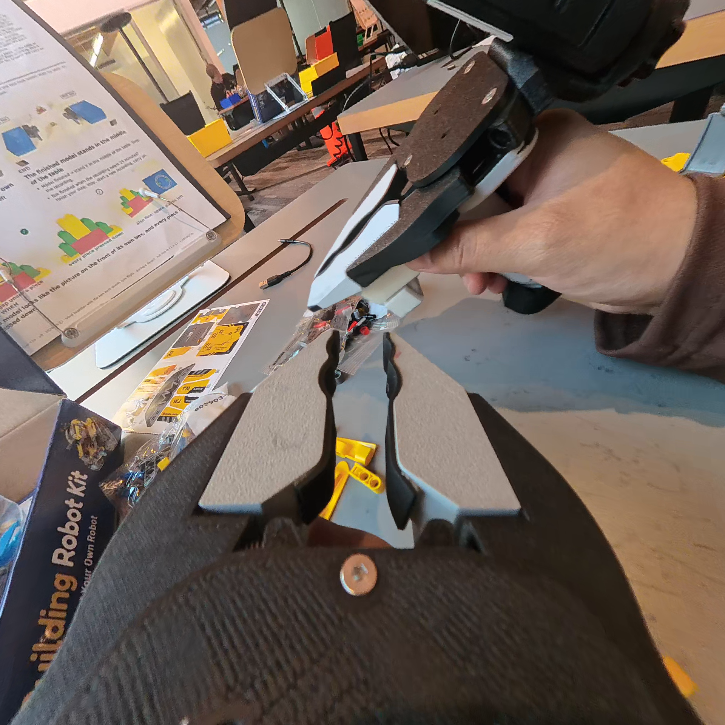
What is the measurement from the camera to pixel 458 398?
0.092 metres

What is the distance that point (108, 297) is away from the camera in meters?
0.351

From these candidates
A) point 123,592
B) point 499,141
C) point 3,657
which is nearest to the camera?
point 123,592

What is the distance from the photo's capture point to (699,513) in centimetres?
12.6

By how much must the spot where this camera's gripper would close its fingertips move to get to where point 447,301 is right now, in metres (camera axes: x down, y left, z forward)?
(-0.039, -0.075, 0.115)

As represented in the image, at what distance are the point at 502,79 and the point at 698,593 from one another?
19.9 cm

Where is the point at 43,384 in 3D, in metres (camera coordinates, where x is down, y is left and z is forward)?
(0.019, 0.272, 0.259)

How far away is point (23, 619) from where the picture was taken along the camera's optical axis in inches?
5.80

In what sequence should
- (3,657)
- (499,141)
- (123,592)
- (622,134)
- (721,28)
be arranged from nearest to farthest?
1. (123,592)
2. (499,141)
3. (3,657)
4. (721,28)
5. (622,134)

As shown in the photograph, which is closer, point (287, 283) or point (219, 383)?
point (219, 383)

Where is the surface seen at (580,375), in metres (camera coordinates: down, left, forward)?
(0.008, -0.131, 0.182)

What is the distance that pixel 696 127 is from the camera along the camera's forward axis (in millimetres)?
303

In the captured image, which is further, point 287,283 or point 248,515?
point 287,283

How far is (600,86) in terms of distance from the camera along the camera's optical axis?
0.354ft

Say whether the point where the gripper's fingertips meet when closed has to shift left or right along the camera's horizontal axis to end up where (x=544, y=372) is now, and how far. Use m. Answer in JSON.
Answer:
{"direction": "right", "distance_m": 0.115}

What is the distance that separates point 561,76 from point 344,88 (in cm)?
214.6

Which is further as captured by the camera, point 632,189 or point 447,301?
point 447,301

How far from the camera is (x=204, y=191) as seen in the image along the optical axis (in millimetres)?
409

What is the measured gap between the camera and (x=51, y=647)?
149 millimetres

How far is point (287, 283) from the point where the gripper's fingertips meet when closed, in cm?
28.0

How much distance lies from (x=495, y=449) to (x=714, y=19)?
1.521ft

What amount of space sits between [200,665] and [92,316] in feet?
1.354

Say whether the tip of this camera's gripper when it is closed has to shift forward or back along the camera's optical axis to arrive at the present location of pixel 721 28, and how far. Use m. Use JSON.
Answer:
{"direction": "forward", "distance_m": 0.115}

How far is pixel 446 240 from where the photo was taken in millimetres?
140

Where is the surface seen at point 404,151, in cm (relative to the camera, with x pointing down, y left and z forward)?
(-11.2, -2.2, 16.1)

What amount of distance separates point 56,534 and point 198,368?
7.18 inches

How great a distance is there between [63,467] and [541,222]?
1.084 feet
